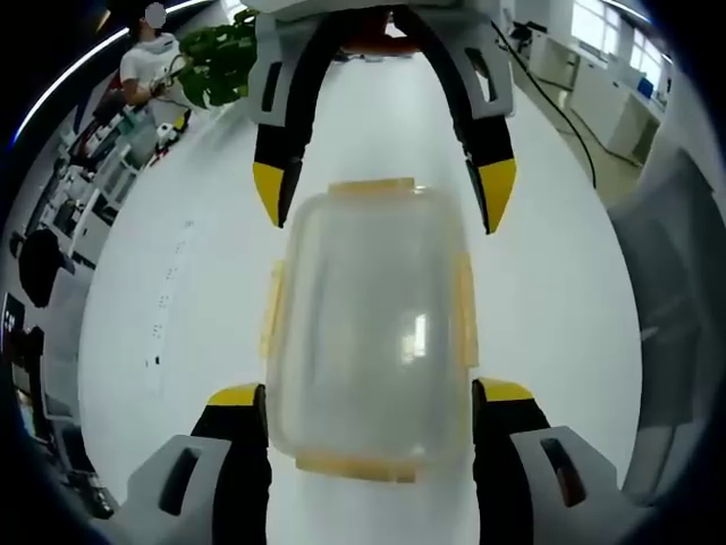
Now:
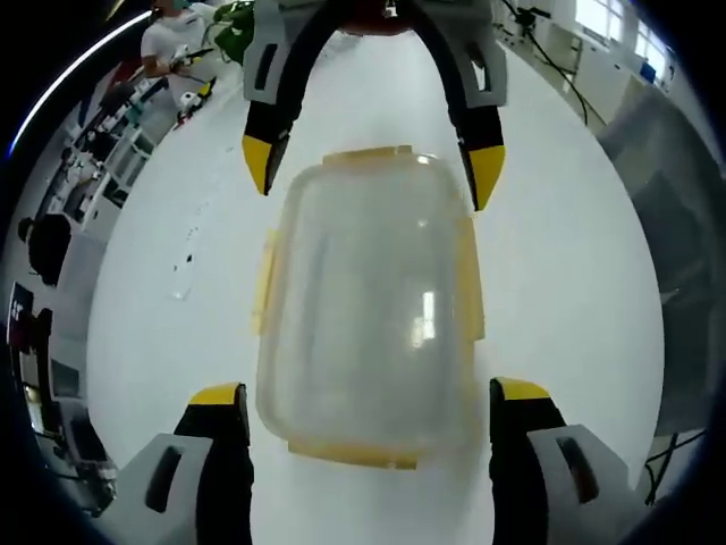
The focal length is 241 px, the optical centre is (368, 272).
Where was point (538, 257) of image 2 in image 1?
hidden
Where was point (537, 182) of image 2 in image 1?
[527, 318]
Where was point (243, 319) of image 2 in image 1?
hidden
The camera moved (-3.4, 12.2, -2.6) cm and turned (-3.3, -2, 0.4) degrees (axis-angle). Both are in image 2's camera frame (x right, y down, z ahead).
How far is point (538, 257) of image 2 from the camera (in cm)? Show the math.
Match in image 1: hidden, so can't triangulate
Depth ≈ 16.8 cm
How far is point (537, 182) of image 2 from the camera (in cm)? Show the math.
Match in image 1: (527, 318)
Lens distortion: too large to triangulate
Depth ≈ 19.3 cm
